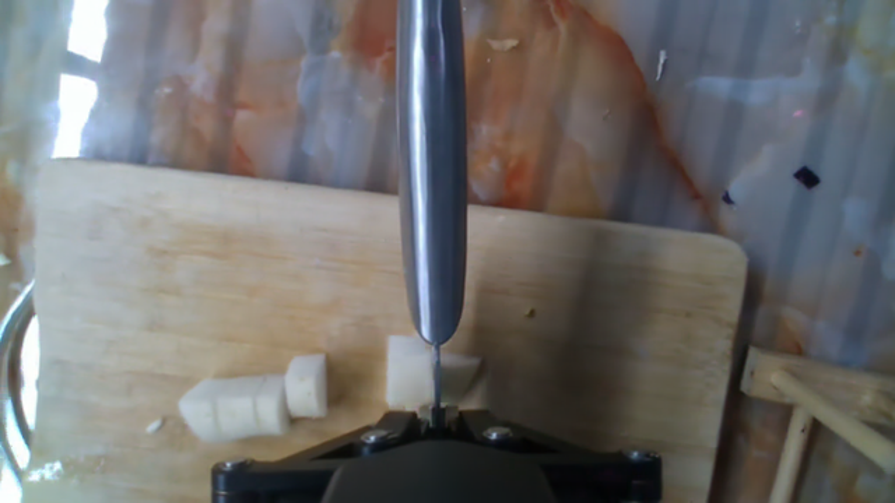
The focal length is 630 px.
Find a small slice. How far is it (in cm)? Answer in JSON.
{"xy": [305, 384], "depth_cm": 27.5}
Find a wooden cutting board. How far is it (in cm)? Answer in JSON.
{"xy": [168, 280], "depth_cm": 30.1}
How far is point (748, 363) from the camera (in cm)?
29.8
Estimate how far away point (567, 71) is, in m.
0.297
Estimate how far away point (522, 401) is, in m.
0.295
